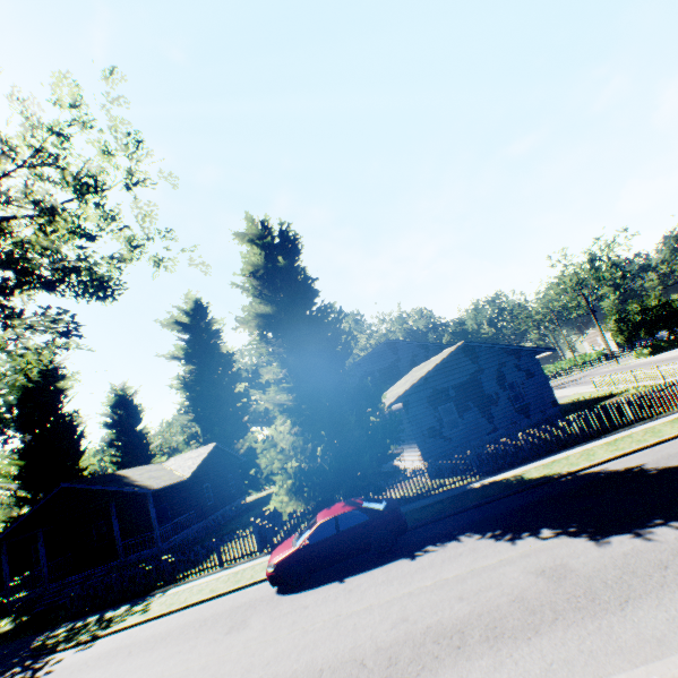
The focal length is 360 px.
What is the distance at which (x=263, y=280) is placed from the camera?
18.2 metres

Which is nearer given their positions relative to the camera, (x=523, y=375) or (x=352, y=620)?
(x=352, y=620)

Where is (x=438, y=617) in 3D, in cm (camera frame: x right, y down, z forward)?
(201, 563, 726)

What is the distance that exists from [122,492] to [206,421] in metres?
17.6

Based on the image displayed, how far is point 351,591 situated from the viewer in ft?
32.1

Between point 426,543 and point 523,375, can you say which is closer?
point 426,543

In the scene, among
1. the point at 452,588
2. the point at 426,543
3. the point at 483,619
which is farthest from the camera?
the point at 426,543

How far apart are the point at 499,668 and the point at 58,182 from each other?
1484 centimetres

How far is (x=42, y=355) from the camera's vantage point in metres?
9.79

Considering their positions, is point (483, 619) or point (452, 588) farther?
point (452, 588)

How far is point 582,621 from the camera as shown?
19.0 feet

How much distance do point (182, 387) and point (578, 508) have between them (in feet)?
127

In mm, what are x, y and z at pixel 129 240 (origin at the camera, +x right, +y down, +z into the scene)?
(-5385, -2520, 9423)

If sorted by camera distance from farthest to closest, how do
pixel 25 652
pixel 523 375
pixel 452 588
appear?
pixel 523 375, pixel 25 652, pixel 452 588

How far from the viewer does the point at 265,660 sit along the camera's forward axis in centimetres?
795

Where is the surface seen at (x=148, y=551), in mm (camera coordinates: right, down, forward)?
(-11699, 13133, 22464)

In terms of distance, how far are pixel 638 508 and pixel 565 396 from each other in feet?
98.4

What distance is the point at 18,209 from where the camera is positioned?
9285 mm

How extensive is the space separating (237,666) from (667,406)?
63.7ft

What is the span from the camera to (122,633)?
42.4ft

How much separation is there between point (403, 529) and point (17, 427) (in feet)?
112

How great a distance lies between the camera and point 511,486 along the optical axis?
1348 cm

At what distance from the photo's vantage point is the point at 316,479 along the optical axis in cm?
1545
